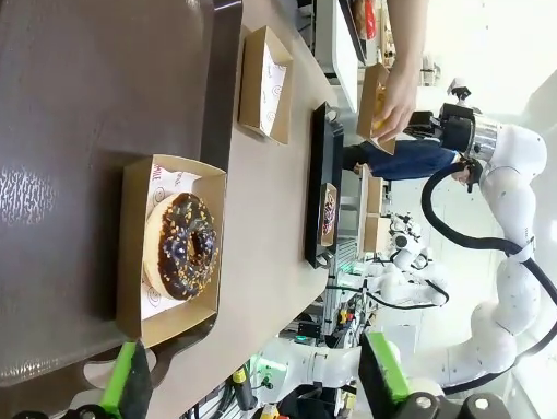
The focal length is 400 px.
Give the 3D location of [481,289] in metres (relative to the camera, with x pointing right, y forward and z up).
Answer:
(2.547, 4.461, -0.984)

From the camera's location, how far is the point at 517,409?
10.140 ft

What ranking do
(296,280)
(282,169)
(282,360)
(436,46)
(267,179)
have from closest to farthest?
(267,179)
(282,169)
(296,280)
(282,360)
(436,46)

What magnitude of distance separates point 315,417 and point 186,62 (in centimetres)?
318.0

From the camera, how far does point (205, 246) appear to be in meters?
0.364

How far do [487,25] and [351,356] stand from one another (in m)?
4.453

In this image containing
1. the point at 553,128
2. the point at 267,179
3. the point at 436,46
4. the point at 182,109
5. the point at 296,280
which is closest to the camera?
the point at 182,109

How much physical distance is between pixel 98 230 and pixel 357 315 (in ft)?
9.725

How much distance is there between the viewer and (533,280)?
68.6cm

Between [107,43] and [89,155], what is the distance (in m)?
0.088

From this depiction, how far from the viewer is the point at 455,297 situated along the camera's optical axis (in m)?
4.547

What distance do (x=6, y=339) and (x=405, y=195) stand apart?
5016 mm

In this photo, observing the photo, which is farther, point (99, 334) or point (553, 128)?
point (553, 128)

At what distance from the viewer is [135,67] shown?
29.8 cm

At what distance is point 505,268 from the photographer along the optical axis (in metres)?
0.736

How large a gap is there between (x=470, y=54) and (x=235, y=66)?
15.657 ft

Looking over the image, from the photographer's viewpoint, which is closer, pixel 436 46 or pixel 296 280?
pixel 296 280

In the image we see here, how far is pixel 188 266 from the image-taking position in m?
0.329

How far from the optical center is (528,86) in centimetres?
382.5

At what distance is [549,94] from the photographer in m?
3.013

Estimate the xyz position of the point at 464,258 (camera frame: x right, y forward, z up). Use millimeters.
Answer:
(2343, 4584, -606)

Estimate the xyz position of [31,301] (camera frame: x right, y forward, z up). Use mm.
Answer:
(-155, 211, -57)

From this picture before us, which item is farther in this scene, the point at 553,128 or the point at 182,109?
the point at 553,128
